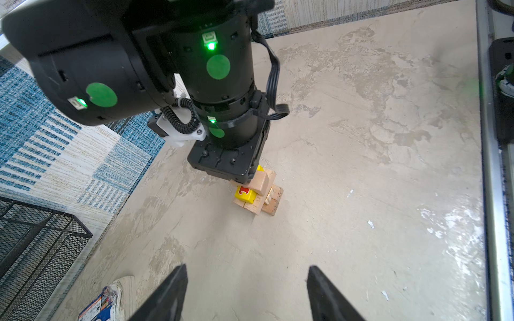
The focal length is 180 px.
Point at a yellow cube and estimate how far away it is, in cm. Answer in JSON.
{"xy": [244, 194], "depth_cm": 29.1}
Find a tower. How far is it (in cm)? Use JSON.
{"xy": [260, 196], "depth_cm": 29.9}
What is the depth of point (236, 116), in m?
0.150
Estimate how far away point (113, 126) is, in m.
0.526
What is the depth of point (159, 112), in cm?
21.6
